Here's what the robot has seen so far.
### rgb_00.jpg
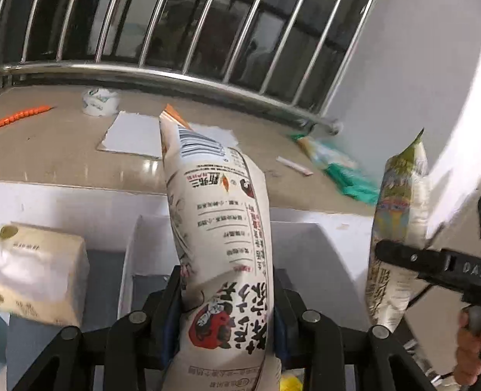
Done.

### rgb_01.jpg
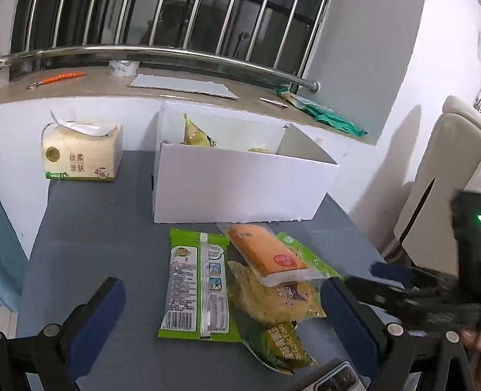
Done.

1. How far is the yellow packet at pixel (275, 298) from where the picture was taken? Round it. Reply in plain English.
Maybe 21 cm.
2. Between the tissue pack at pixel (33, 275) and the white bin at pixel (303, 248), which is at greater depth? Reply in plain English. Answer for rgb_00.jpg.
The white bin is further away.
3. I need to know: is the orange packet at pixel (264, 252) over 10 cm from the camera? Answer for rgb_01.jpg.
Yes
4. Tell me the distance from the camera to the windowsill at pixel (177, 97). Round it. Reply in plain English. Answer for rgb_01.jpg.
The windowsill at pixel (177, 97) sits about 46 cm away.
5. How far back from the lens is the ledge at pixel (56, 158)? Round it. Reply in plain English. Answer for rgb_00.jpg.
I'd estimate 27 cm.
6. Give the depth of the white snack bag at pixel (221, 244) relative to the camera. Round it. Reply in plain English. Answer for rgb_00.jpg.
Somewhere near 9 cm.
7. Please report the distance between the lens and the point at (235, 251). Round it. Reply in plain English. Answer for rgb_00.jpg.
About 9 cm.
